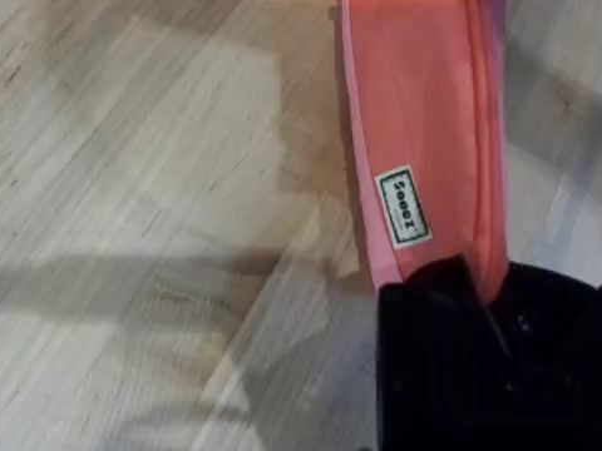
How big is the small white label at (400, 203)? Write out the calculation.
Physical size ≈ 3.4 cm
Edge pixels: (390, 170), (413, 243)
Size in the image = √((413 - 390)² + (243 - 170)²) = 77 px
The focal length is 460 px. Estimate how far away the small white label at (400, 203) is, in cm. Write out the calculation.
Depth = focal length × physical size / size in the image = 460 × 3.4 / 77 = 20.3 cm
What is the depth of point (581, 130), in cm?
32.6
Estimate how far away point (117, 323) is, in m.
0.204
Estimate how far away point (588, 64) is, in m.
0.340
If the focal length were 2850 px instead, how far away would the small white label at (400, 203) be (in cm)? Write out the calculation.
Depth = focal length × physical size / size in the image = 2850 × 3.4 / 77 = 125.8 cm
